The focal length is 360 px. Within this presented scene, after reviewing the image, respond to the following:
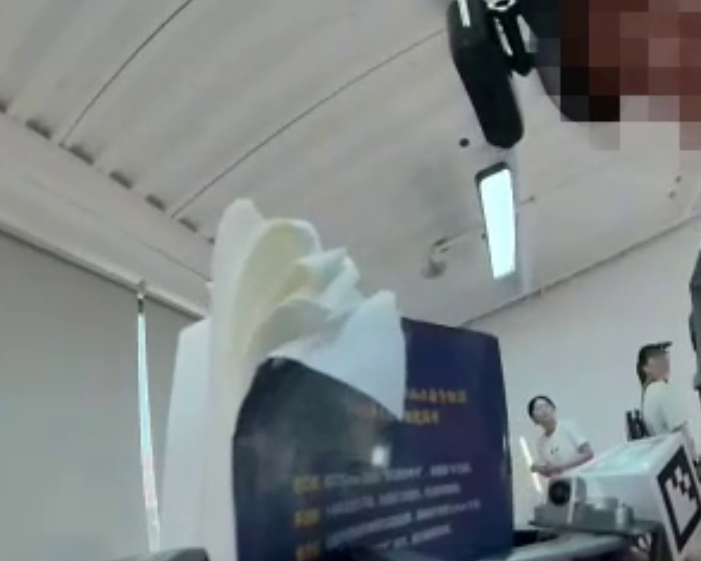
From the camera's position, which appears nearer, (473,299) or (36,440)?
(36,440)

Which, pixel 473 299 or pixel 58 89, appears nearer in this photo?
pixel 58 89

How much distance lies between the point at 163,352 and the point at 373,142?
1556 millimetres

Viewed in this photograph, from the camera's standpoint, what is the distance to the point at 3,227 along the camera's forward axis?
1113mm

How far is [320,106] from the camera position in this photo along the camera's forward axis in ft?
5.65

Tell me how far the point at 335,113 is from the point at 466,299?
8.235 ft

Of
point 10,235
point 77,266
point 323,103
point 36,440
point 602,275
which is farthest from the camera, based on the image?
point 602,275

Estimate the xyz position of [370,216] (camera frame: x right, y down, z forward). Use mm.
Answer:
(134, -419, 2427)

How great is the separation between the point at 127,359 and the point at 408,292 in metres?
2.49

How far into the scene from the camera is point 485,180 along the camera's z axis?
1.87 m

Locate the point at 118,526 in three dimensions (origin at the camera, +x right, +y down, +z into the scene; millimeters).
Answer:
(-821, 859, 909)

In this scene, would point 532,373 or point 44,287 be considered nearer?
point 44,287

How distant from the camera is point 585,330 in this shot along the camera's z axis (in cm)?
328.8

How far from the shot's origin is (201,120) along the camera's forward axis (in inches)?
61.19

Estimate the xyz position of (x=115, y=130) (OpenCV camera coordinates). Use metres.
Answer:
(-0.995, -0.731, 1.406)

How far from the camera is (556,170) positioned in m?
2.35

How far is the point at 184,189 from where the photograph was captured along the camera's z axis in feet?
5.86

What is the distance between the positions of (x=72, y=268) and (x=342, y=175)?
1.49m

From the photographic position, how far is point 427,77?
1763 mm

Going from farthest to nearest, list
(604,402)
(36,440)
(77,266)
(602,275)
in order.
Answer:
1. (602,275)
2. (604,402)
3. (77,266)
4. (36,440)

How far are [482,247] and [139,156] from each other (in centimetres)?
255.1

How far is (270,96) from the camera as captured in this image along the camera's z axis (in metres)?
1.60

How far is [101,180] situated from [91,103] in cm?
37.0
